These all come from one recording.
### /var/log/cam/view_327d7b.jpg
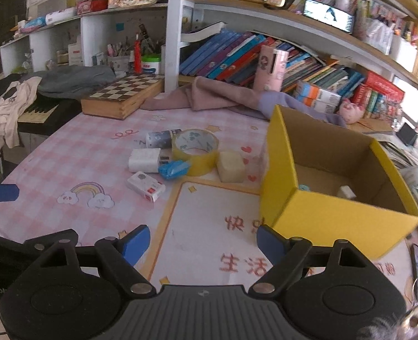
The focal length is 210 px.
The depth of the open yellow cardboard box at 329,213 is 20 cm.
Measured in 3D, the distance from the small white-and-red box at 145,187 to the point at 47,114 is 46 cm.
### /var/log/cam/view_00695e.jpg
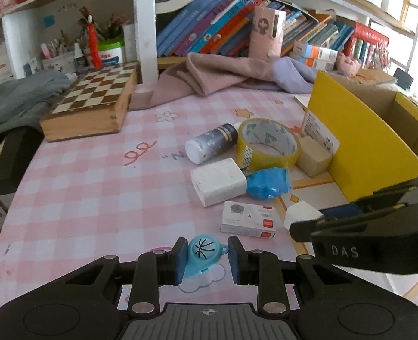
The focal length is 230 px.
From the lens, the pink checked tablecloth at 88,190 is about 26 cm away.
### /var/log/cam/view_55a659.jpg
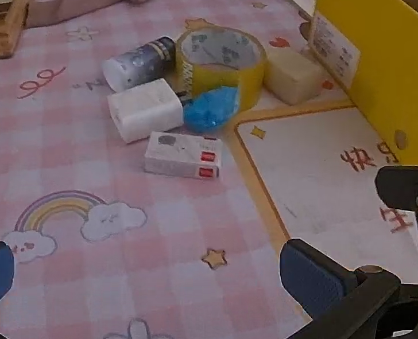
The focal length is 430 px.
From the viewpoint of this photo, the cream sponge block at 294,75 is 38 cm away.
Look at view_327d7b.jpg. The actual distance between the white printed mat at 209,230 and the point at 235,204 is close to 7 cm.
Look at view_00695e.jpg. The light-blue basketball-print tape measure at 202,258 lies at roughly 14 cm from the camera.
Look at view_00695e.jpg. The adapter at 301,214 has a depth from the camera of 19 cm.
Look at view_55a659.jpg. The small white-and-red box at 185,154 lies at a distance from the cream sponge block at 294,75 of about 14 cm.
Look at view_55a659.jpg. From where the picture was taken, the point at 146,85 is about 35 cm away.
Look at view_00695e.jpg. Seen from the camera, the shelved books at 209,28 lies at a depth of 53 cm.
